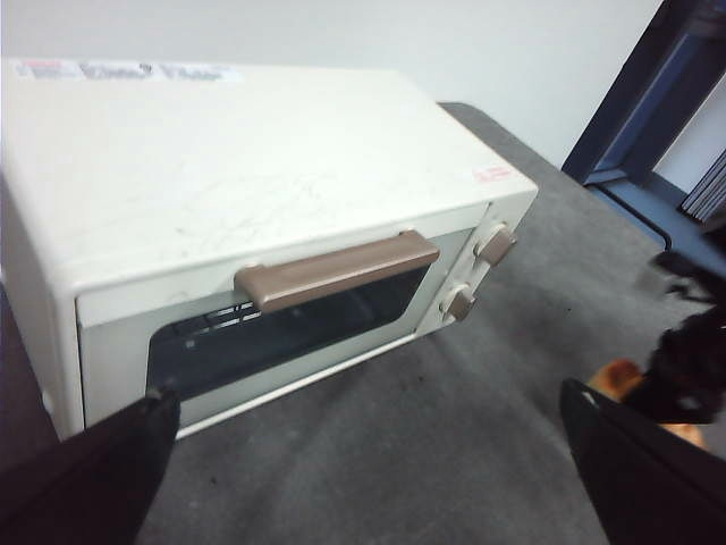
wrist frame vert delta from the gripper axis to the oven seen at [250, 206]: Up: 5 mm
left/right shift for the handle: Left: 21 mm
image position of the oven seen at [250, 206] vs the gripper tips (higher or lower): Higher
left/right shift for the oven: Left: 69 mm
